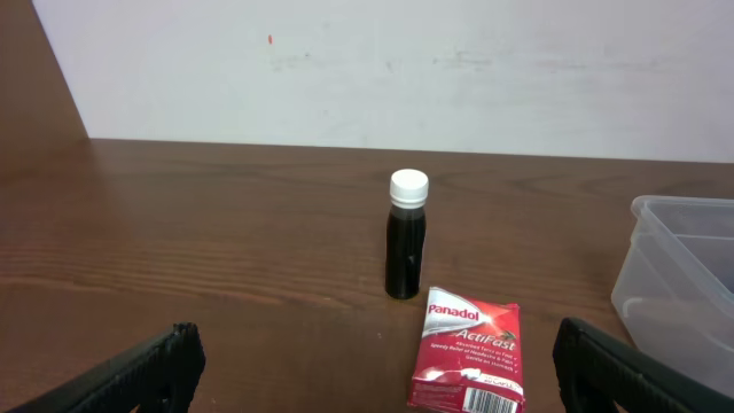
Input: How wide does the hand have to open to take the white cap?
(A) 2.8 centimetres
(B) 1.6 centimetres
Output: A
